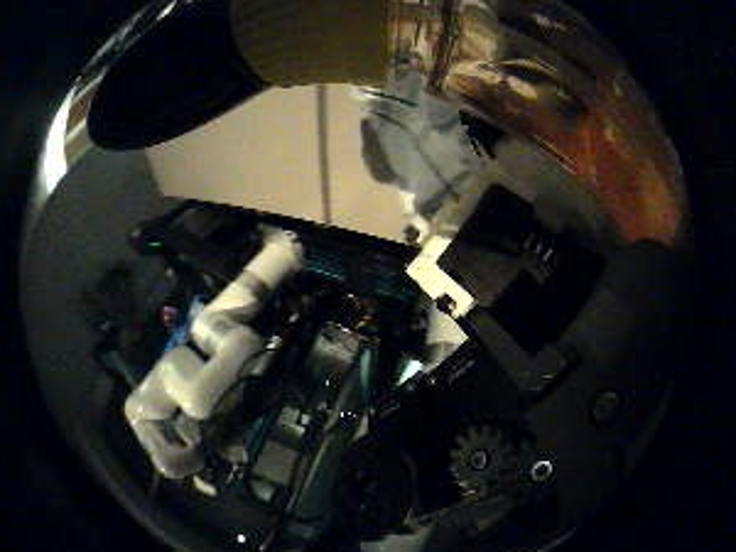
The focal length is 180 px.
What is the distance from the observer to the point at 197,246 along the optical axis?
512 mm

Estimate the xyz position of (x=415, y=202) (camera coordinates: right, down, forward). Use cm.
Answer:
(5.1, -7.7, 18.3)

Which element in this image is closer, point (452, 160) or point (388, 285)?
point (452, 160)

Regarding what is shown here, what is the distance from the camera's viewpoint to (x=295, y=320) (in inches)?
16.64

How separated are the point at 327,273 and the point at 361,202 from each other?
284mm

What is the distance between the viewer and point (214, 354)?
0.248 meters

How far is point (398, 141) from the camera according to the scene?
0.178 meters

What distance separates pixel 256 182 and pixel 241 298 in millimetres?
246

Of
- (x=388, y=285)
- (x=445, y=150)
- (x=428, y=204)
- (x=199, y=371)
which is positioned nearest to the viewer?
(x=445, y=150)

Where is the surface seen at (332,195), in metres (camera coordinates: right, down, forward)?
(-0.055, -0.127, 0.273)

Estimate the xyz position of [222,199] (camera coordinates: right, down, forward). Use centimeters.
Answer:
(-37.0, -19.2, 36.6)

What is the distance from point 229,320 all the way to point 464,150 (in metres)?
0.460

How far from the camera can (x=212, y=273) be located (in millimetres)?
453

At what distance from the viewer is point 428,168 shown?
0.157 m

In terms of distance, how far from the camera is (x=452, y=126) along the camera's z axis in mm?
144

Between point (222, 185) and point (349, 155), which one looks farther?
point (222, 185)

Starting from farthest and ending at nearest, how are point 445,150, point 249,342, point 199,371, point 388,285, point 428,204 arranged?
point 388,285
point 249,342
point 199,371
point 428,204
point 445,150

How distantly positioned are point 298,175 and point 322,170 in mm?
49

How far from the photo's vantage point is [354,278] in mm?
484

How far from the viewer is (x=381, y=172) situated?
0.743 ft

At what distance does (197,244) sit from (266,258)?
39.9 cm

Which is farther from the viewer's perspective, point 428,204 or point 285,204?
point 285,204

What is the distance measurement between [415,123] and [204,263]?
2.171ft
